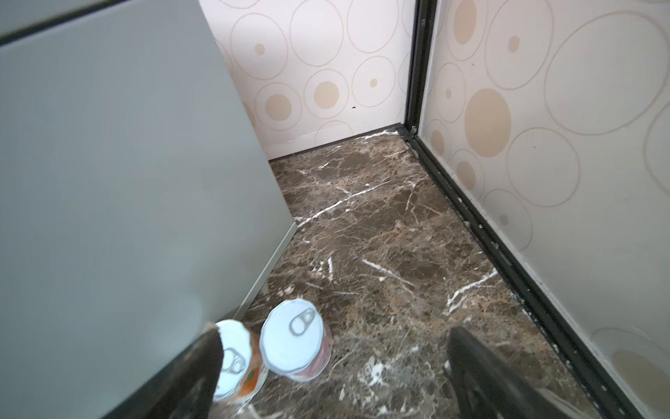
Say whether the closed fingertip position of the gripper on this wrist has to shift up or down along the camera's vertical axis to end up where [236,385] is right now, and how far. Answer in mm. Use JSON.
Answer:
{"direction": "down", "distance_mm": 126}

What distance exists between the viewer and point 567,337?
31.0 cm

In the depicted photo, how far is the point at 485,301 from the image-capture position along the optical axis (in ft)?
1.037

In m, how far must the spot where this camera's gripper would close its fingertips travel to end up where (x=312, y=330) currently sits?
0.195

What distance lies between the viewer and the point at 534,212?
346mm

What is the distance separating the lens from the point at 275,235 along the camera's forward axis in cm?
38.1

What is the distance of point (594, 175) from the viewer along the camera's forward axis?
26.0cm

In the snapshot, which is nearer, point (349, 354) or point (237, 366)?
point (237, 366)

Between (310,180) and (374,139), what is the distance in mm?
185

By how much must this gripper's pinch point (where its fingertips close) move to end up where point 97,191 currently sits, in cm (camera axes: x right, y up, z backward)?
(-16.8, 6.1, -7.2)

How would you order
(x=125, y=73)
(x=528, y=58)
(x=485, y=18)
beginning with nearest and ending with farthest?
1. (x=125, y=73)
2. (x=528, y=58)
3. (x=485, y=18)

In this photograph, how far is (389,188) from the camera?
0.463 m

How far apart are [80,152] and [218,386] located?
0.778ft

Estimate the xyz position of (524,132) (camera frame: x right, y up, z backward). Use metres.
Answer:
(0.266, 0.099, -0.329)

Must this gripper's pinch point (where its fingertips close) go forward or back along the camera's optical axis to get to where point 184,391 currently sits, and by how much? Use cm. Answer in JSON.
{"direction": "back", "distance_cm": 2.1}

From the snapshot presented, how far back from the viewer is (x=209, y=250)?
0.270m

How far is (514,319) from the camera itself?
29.8 cm

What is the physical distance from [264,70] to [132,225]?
39.3 cm

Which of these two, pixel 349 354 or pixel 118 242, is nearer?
pixel 118 242

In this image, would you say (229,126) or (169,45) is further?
(229,126)

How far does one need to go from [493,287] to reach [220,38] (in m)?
0.585

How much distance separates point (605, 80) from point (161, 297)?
47.9 cm

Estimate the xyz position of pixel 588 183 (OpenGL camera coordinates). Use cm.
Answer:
(29.0, 2.6, -26.8)

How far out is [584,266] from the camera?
0.296 m

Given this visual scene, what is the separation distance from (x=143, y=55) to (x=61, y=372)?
0.745ft

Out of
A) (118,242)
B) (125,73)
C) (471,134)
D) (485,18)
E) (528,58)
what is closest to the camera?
(125,73)

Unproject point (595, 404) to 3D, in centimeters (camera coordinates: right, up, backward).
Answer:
(27.2, -19.3, -24.4)
